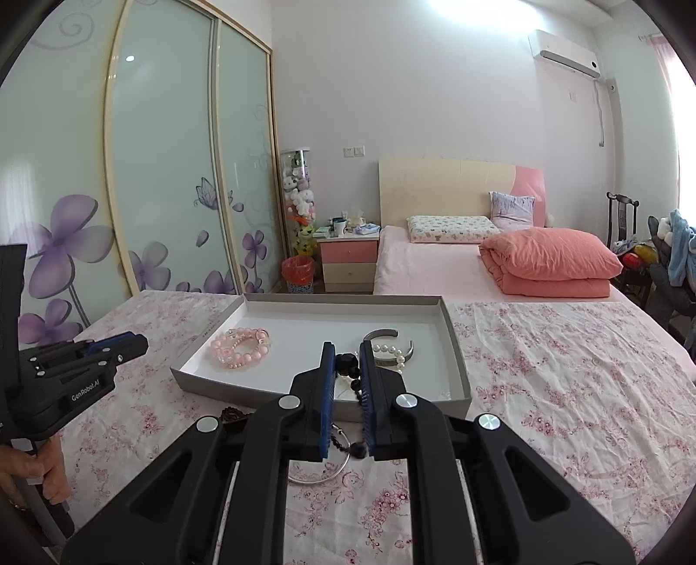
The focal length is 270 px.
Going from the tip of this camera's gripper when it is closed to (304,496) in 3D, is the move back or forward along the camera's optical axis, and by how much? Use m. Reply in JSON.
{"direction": "forward", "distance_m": 0.028}

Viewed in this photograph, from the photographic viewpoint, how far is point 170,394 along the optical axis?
255mm

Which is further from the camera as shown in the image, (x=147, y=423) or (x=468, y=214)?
(x=468, y=214)

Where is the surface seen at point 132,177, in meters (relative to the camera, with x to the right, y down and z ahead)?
(-0.905, -0.439, 0.792)

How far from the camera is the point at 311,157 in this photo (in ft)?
6.87

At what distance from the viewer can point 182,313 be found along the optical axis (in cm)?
45.1

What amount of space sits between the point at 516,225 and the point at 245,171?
2032mm

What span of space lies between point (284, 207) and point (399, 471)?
7.427 ft

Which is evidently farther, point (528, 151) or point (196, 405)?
point (528, 151)

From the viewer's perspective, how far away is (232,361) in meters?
0.30

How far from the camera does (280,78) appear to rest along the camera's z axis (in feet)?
6.01

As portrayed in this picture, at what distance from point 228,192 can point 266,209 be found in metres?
0.54

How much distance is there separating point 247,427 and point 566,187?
9.236 ft

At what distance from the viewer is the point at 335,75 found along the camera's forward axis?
1.77 metres

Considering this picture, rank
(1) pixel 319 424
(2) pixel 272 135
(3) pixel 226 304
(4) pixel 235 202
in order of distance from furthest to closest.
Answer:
1. (2) pixel 272 135
2. (4) pixel 235 202
3. (3) pixel 226 304
4. (1) pixel 319 424

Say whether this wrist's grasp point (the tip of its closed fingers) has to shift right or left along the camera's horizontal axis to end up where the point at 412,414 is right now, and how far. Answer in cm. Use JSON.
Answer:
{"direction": "right", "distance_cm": 1.8}

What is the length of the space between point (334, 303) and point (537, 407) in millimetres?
316

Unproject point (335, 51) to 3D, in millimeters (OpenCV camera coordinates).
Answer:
(-101, -1984, 1677)

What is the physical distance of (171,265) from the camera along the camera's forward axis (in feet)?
3.59

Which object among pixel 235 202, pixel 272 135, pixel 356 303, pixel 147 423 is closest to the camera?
pixel 147 423

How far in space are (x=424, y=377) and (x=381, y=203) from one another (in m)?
1.94

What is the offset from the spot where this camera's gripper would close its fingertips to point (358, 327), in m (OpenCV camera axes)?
(0.015, 0.028, 0.247)

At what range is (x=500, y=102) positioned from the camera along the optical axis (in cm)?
161.7

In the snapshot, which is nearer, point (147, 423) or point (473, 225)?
point (147, 423)

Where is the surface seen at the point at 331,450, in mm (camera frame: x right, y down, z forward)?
(-14, 147, 201)

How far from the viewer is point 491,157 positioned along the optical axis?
6.009ft

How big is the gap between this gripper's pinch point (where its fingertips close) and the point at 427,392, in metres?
0.17
